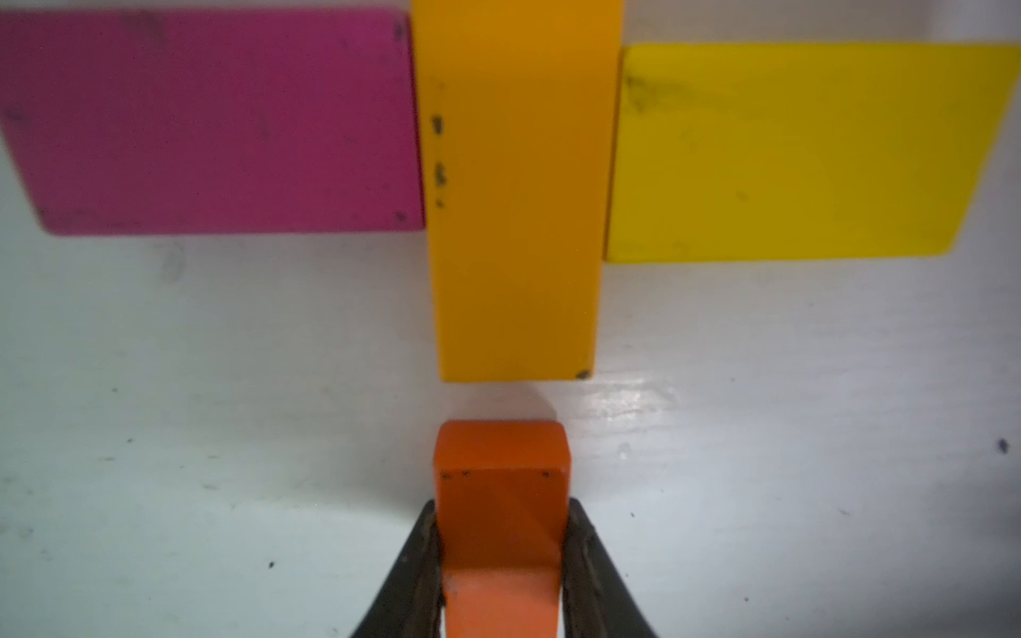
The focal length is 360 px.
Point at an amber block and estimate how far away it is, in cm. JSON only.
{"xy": [517, 192], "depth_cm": 5.6}
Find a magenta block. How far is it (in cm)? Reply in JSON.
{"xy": [216, 120], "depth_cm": 5.2}
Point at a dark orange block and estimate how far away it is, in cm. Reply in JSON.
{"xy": [501, 474], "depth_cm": 7.5}
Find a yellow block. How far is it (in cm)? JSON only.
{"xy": [801, 150], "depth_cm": 5.6}
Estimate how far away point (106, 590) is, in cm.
10.3
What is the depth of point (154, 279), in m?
0.073
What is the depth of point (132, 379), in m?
0.081
